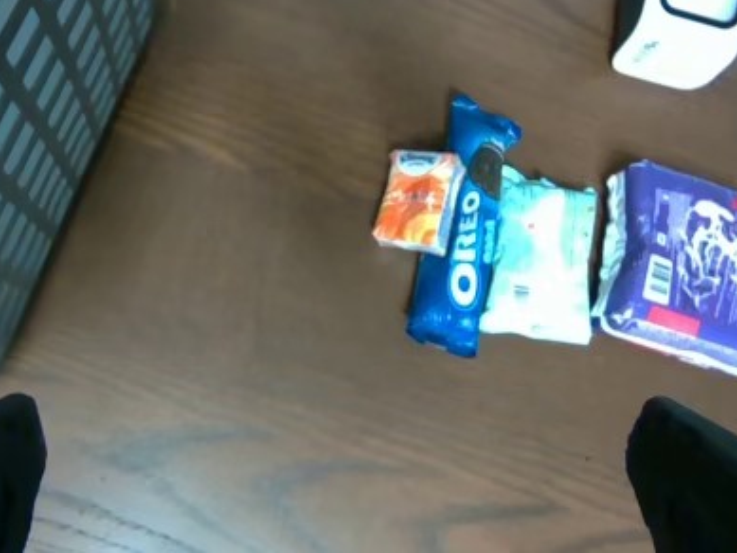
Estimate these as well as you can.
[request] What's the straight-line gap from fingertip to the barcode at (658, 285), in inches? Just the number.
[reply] 15.8
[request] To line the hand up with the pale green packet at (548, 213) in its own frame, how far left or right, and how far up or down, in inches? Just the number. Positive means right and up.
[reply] (6.3, -5.0)
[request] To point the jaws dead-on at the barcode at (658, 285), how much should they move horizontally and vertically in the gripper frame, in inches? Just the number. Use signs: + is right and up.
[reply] (8.9, -6.3)
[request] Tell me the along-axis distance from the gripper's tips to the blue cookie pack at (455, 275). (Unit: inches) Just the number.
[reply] 12.0
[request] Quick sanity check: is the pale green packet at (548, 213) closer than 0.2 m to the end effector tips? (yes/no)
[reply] No.
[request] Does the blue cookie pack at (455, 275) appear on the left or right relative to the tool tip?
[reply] right
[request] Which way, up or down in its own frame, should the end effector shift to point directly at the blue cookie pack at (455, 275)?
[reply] down
